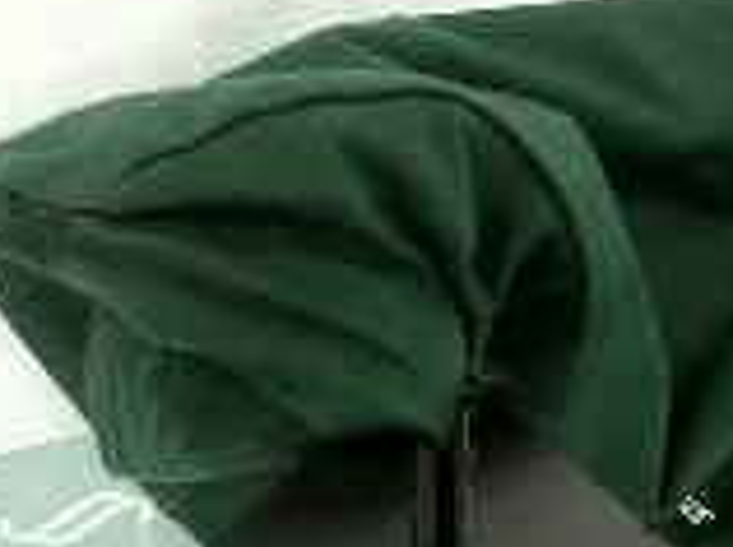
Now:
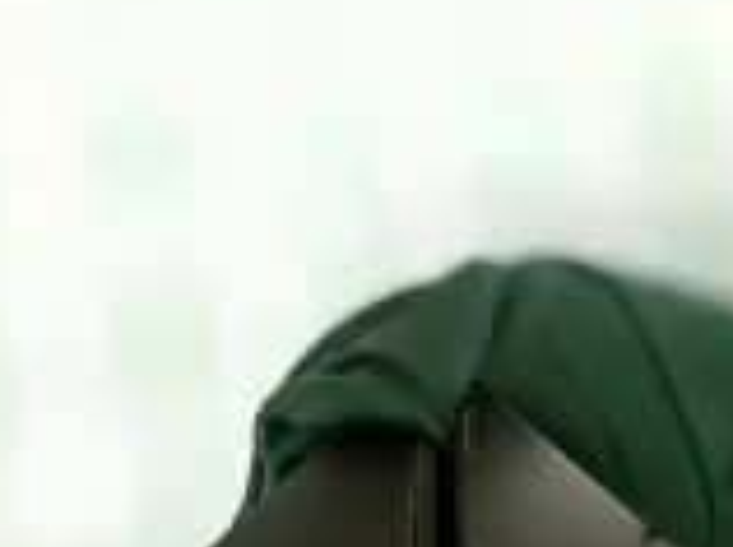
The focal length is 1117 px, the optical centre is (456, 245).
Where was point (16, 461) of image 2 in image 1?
out of view
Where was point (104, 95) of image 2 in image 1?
out of view
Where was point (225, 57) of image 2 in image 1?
out of view
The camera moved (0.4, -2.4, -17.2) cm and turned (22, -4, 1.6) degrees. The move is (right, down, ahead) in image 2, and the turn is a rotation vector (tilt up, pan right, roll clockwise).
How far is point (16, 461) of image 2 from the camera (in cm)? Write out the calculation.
In image 1: out of view, so can't triangulate
Depth ≈ 39.8 cm
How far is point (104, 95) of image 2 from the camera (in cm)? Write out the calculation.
In image 1: out of view, so can't triangulate
Depth ≈ 42.2 cm
